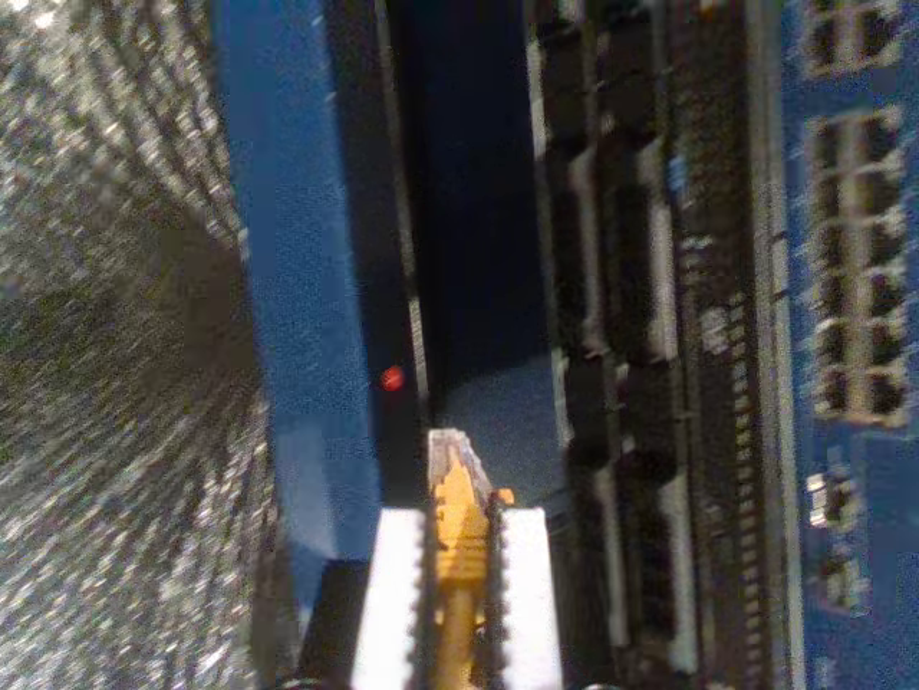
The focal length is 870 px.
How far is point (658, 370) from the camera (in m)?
0.293
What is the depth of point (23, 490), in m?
0.300
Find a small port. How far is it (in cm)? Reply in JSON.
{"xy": [885, 391], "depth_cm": 25.2}
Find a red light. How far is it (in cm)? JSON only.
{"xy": [394, 377], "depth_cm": 43.0}
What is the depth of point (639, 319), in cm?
29.3
